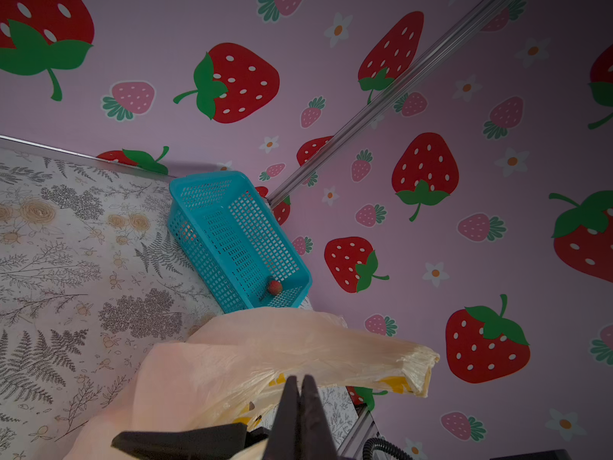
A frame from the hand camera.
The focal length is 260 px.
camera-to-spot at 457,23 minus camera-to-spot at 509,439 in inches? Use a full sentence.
The extra depth of the spot at 457,23 over the spot at 509,439 is 3.8 inches.
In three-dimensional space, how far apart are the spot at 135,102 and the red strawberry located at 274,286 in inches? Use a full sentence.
distance from the spot at 135,102 to the red strawberry located at 274,286 is roughly 18.9 inches
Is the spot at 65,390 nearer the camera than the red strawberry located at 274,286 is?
yes
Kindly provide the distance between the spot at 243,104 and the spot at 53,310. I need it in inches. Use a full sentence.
The distance separating the spot at 243,104 and the spot at 53,310 is roughly 19.6 inches.
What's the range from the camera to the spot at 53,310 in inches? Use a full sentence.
The distance between the lens and the spot at 53,310 is 13.7 inches.
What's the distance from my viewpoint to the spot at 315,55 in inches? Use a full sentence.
Relative to the camera, the spot at 315,55 sits at a depth of 23.0 inches.
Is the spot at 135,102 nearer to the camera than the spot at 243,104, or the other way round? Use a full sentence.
Of the spot at 243,104 and the spot at 135,102, the shallower in depth is the spot at 135,102.
